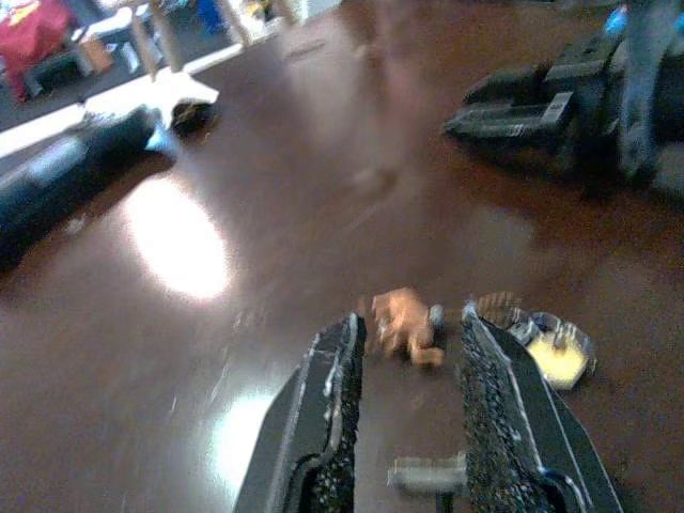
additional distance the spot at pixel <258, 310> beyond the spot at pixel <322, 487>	184 mm
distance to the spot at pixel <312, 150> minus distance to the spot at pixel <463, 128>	82 mm
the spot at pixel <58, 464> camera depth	205 mm
